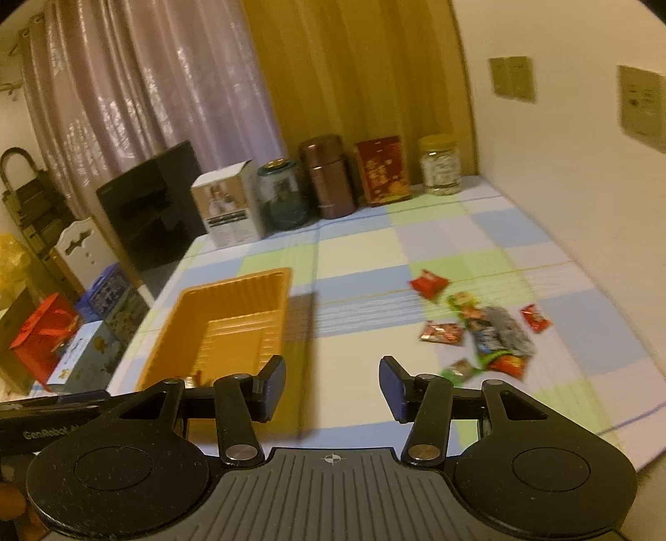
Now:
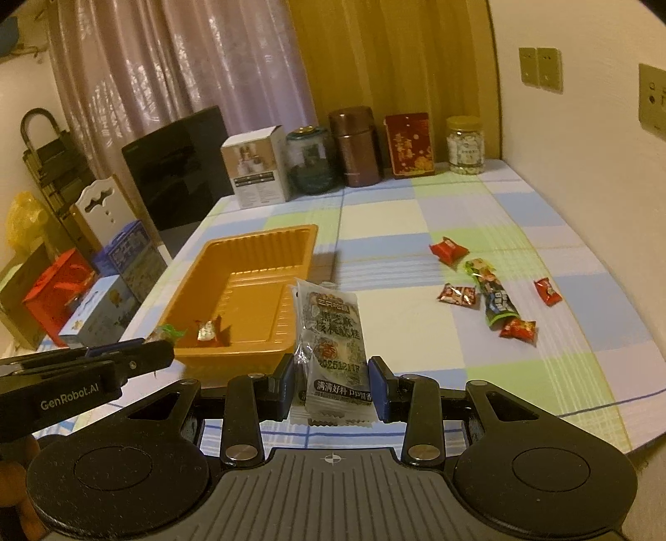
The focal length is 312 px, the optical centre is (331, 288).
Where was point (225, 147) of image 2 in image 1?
[195, 187]
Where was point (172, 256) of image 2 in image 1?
[153, 299]
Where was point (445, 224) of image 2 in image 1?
[425, 253]
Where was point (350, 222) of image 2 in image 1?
[327, 258]
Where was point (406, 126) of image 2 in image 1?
[378, 152]
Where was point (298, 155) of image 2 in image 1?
[269, 191]
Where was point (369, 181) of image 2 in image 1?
[344, 212]
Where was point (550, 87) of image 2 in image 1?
[524, 97]
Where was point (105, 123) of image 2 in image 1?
[81, 162]
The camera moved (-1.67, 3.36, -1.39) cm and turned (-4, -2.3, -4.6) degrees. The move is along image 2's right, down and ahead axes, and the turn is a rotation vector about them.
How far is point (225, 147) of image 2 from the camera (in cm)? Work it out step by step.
In image 1: (195, 187)
Lens distortion: too large to triangulate
Estimated depth ≈ 68.0 cm
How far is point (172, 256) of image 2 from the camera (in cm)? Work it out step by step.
In image 1: (153, 299)
Lens distortion: too large to triangulate
Estimated depth ≈ 117.0 cm
